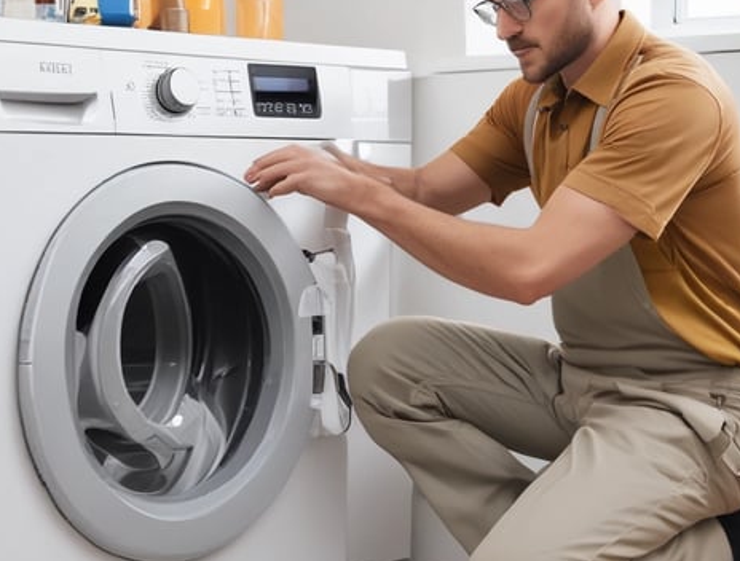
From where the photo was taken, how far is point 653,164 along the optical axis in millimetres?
1858

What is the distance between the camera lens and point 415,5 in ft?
8.89

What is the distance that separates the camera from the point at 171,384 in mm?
2023

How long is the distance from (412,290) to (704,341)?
29.2 inches

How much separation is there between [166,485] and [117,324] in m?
0.28

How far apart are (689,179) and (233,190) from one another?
585mm

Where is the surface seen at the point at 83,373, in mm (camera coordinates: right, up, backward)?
(-359, -117, -1859)

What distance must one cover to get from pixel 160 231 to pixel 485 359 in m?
0.55

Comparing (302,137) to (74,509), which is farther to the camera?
(302,137)

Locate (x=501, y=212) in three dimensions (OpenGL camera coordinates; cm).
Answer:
(22, 12, -253)

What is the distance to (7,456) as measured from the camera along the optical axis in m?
1.75

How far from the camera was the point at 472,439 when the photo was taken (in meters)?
2.17

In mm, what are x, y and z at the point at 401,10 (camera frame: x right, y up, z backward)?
(57, 495, -2728)

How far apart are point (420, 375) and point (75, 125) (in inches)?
26.3

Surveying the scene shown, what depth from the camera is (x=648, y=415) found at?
77.8 inches

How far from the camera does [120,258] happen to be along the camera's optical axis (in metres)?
1.92

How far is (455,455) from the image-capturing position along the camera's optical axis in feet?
7.06

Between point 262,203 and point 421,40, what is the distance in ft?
2.66

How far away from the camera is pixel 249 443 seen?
2.03 metres
